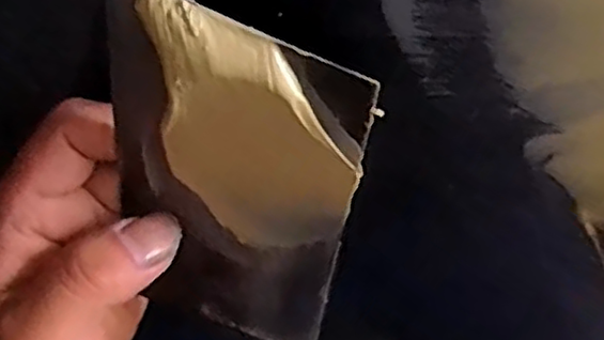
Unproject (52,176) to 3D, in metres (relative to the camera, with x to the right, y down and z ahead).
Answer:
(-0.077, 0.002, 0.217)

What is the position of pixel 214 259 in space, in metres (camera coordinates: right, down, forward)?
(-0.030, 0.030, 0.242)

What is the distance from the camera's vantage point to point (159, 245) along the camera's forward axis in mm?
224

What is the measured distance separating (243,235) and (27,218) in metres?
0.07

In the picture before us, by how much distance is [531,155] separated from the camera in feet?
0.68

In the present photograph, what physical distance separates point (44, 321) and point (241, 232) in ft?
0.21

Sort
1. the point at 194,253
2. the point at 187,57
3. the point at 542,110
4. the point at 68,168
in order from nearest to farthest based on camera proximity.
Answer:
the point at 187,57
the point at 542,110
the point at 68,168
the point at 194,253

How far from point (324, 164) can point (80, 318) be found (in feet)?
0.28

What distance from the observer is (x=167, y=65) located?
18.0 cm

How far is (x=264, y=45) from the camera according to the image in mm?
175

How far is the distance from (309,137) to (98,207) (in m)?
0.09

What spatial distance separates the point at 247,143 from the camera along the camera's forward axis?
0.20 metres

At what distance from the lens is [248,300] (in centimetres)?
24.6

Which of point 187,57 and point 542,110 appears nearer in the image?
point 187,57

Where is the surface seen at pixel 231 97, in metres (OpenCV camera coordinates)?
(-0.018, -0.018, 0.183)

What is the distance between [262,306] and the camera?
0.24 metres

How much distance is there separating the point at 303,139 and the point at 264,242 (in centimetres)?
4.9

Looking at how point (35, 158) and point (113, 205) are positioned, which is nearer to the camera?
point (35, 158)

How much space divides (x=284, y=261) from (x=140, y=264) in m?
0.04

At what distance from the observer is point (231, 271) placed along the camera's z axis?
0.24m

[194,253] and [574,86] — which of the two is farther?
[194,253]

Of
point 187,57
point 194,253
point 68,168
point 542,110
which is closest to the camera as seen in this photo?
point 187,57

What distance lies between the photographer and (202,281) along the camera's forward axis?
0.25 metres
